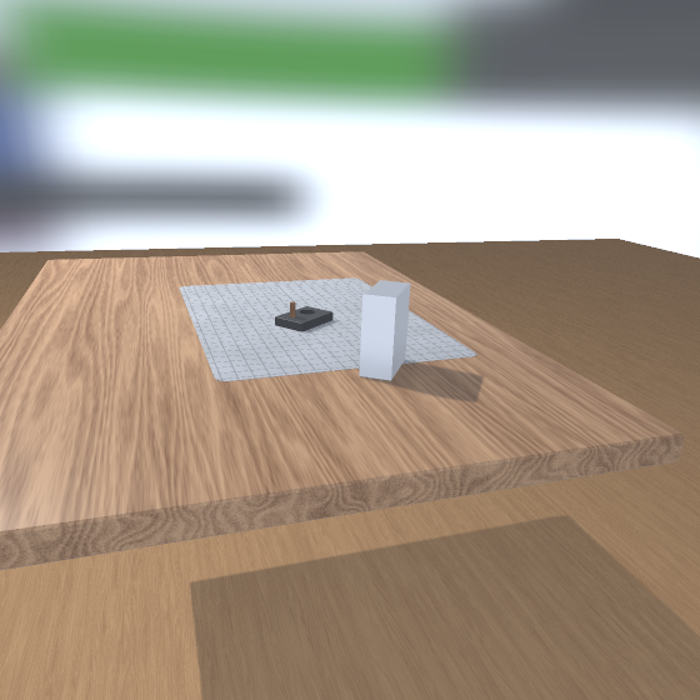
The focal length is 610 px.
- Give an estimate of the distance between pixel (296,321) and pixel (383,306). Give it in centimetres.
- Roughly 20.2cm.
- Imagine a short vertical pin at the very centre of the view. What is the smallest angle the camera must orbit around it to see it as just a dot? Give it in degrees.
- Roughly 70 deg.
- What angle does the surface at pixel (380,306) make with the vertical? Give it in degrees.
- Roughly 0 deg.
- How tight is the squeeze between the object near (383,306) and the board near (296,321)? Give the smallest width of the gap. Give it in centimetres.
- Roughly 12.3cm.
